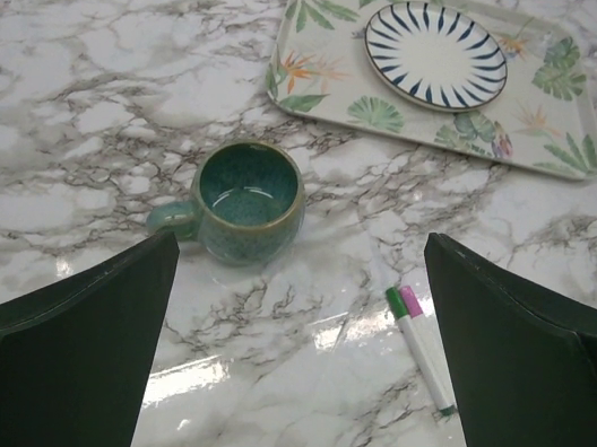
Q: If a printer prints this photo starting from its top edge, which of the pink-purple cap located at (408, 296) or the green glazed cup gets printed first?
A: The green glazed cup
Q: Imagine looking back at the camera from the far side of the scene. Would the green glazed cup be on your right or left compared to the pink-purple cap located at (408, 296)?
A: Right
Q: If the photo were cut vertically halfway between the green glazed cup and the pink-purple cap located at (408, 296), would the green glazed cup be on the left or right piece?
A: Left
